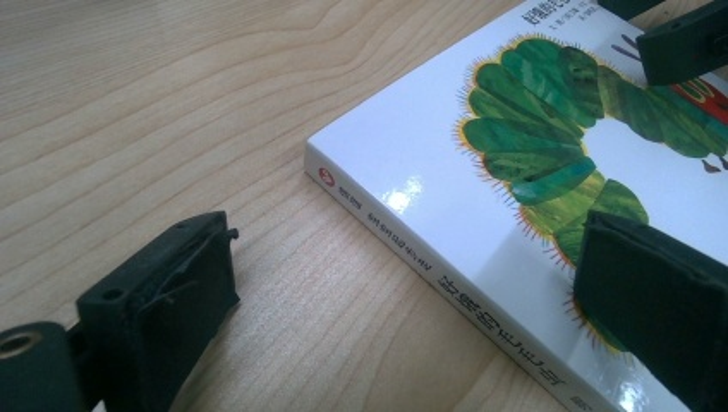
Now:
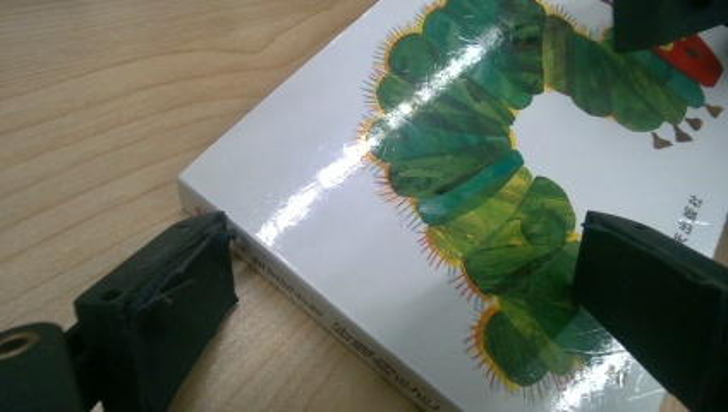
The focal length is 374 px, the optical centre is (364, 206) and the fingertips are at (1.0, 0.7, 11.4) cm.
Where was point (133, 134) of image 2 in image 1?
[216, 111]
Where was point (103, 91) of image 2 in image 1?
[186, 77]
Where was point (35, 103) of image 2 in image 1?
[135, 92]
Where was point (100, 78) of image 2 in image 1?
[182, 65]
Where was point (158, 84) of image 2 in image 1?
[230, 66]
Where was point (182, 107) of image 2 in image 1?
[253, 84]
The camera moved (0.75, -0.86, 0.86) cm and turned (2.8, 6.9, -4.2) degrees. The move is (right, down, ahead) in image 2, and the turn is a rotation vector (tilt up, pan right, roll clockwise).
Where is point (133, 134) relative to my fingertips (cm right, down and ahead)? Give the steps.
Match in image 1: (216, 111)
Lens distortion: small
With the camera's turn undone = (216, 111) rotated by (-2.8, -6.9, 4.2) degrees = (171, 113)
Shift in x = 171 − 133 = 38 px
Pixels from centre = 171 − 364 = -193 px
Depth = (focal length × move right − pixels from centre × move ahead) / shift = (374 × 0.75 − (-193) × 0.86) / 38 = (280.5 − (-165.98)) / 38 = 446.48 / 38 = 11.7 cm
Right of the camera = (x − centre x) × depth / focal length = (133 − 364) × 11.7 / 374 = -7.2 cm
Down from the camera = (y − centre y) × depth / focal length = (134 − 206) × 11.7 / 374 = -2.3 cm
Offset = (right, down, depth) − fingertips = (-7.2, -2.3, 11.7) − (1.0, 0.7, 11.4) = (-8.2, -3.0, 0.3) cm
Is that point where the fingertips would close? no
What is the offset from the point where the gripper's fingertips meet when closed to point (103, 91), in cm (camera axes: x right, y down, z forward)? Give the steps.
Match in image 1: (186, 77)
Lens distortion: small
With the camera's turn undone = (186, 77) rotated by (-2.8, -6.9, 4.2) degrees = (141, 74)
Shift in x = 141 − 103 = 38 px
Pixels from centre = 141 − 364 = -223 px
Depth = (focal length × move right − pixels from centre × move ahead) / shift = (374 × 0.75 − (-223) × 0.86) / 38 = (280.5 − (-191.78)) / 38 = 472.28 / 38 = 12.4 cm
Right of the camera = (x − centre x) × depth / focal length = (103 − 364) × 12.4 / 374 = -8.7 cm
Down from the camera = (y − centre y) × depth / focal length = (91 − 206) × 12.4 / 374 = -3.8 cm
Offset = (right, down, depth) − fingertips = (-8.7, -3.8, 12.4) − (1.0, 0.7, 11.4) = (-9.7, -4.5, 1.0) cm
Is that point where the fingertips would close? no
